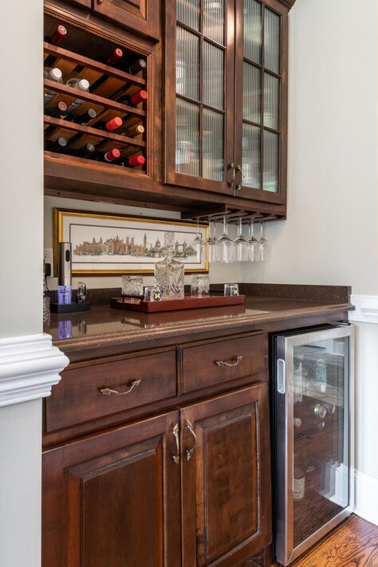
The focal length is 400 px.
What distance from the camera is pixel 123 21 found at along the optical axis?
4.42 ft

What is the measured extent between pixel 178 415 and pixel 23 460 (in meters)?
0.50

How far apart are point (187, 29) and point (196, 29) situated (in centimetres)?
6

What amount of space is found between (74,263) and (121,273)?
0.23 m

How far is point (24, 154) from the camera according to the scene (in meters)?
0.75

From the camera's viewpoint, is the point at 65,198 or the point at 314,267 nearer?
the point at 65,198

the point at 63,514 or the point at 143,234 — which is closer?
the point at 63,514

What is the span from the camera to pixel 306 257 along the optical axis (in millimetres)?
2129

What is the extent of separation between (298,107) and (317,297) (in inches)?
39.0

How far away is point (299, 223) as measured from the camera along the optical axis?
214 cm

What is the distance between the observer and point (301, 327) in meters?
1.72

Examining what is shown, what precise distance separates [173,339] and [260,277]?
128cm

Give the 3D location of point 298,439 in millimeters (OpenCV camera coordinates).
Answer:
(428, 612, 1655)

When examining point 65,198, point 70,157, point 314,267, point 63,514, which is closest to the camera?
point 63,514

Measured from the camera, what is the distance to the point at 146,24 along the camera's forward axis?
4.65ft

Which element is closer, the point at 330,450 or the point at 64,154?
the point at 64,154

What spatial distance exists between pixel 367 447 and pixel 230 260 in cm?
106

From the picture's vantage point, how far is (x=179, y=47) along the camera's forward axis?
1.57 metres

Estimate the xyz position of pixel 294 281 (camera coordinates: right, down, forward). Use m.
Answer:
(0.56, -0.02, 2.18)

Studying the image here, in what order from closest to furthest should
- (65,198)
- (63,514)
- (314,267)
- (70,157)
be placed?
1. (63,514)
2. (70,157)
3. (65,198)
4. (314,267)

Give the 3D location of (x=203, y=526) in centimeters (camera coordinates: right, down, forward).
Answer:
(4, 74, 128)

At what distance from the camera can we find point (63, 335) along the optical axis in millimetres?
983

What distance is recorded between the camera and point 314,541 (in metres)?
1.70
